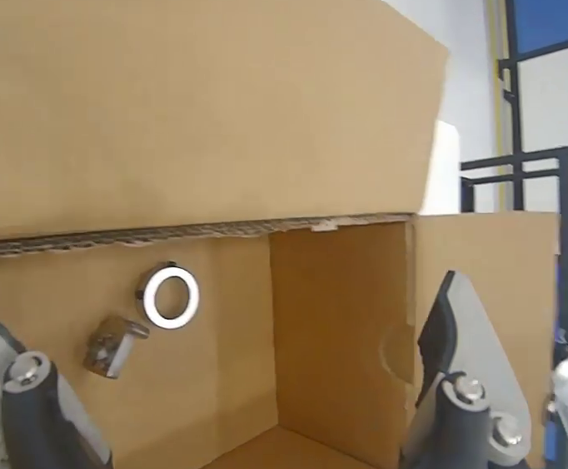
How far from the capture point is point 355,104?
0.219 meters

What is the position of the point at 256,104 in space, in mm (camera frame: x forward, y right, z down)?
(171, -12, -54)

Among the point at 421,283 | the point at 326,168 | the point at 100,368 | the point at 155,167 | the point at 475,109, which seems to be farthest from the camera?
the point at 475,109

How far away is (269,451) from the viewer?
37.6 cm

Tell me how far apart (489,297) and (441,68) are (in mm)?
182

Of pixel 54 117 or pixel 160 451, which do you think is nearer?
pixel 54 117

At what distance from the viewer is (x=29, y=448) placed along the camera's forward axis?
61 mm

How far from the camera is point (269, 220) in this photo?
18.8cm

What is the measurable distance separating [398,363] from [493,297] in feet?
0.310

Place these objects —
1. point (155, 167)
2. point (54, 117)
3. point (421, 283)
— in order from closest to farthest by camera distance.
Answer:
point (54, 117) < point (155, 167) < point (421, 283)

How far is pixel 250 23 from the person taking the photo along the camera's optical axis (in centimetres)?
16.1

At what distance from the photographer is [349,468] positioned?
352mm

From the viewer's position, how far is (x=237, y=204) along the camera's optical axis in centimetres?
17.1

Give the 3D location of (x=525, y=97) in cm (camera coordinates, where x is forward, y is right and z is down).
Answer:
(279.2, 160.9, -91.7)

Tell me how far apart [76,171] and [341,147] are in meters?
0.138

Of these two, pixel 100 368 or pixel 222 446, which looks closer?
pixel 100 368

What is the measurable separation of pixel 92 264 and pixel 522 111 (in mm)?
3181

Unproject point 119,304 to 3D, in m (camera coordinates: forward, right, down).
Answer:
(0.293, -0.125, 0.053)

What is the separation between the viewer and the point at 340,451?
1.228 feet

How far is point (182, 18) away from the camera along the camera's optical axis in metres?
0.139

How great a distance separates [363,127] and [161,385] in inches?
9.79

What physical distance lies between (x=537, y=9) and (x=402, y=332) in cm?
325.1

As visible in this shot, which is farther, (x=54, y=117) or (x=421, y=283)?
(x=421, y=283)
